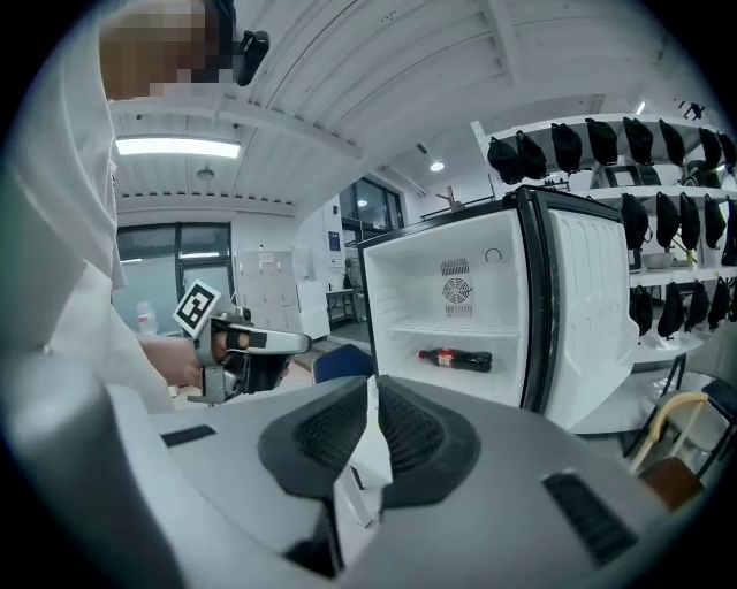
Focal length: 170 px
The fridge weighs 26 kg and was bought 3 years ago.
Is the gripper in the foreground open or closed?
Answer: Closed or nearly closed
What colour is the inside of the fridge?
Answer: White
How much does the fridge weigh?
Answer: 26 kg
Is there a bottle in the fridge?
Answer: Yes, there is
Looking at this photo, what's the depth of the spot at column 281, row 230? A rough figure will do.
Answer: 2.9 m
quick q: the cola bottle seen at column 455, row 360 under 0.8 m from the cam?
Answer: Yes
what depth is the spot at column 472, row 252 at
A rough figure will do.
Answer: 0.5 m
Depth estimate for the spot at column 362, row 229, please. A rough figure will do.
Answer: 4.5 m
